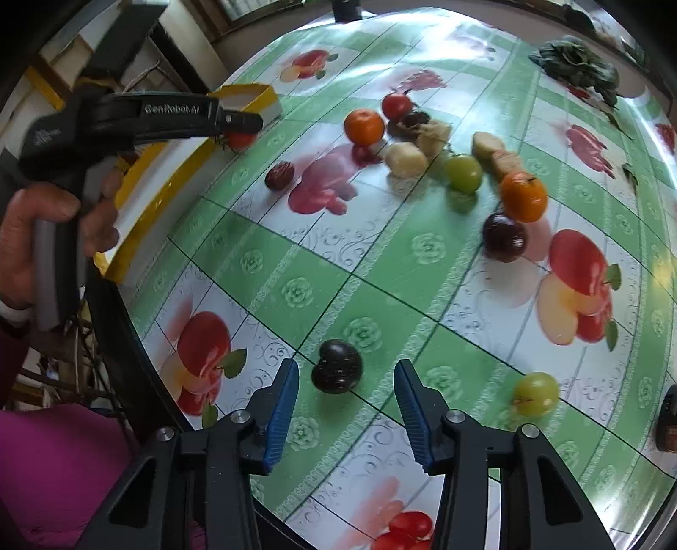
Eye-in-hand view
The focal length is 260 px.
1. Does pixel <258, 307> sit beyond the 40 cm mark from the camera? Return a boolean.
False
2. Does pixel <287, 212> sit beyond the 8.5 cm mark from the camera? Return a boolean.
True
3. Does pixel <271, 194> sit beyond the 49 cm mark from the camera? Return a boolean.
False
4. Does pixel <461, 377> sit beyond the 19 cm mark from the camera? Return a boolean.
False
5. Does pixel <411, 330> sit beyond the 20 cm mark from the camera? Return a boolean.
False
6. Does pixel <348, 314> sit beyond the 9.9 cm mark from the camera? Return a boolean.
True
